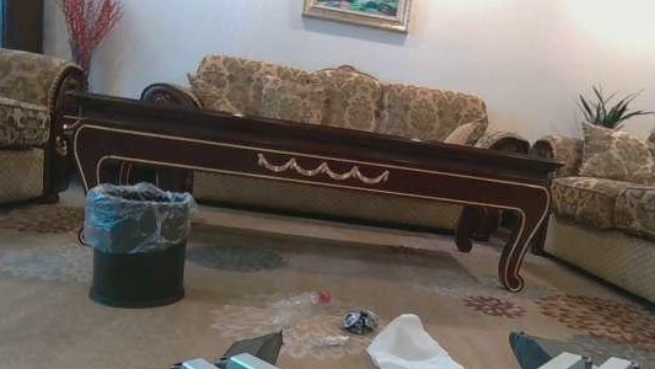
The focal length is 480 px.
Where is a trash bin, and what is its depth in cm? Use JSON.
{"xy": [138, 224], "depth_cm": 112.3}
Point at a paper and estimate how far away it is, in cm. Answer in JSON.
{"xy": [406, 353], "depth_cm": 107.4}
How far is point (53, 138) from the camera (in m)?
2.155
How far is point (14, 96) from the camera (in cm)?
205.7
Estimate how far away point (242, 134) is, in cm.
163.1
